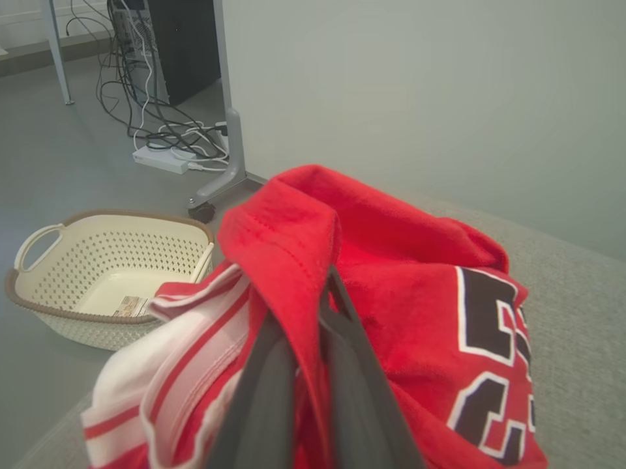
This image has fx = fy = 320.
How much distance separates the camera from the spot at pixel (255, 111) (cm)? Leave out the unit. 75.1
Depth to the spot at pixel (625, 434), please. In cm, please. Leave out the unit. 14.5
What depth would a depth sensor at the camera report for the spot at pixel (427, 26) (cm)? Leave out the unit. 48.3
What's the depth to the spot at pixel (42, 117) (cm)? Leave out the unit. 137.5
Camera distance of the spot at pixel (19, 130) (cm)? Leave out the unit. 127.8
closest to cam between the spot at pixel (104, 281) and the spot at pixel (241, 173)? spot at pixel (104, 281)
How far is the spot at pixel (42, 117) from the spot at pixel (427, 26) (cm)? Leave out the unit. 163.2
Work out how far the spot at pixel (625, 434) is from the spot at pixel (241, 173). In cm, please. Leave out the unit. 84.4
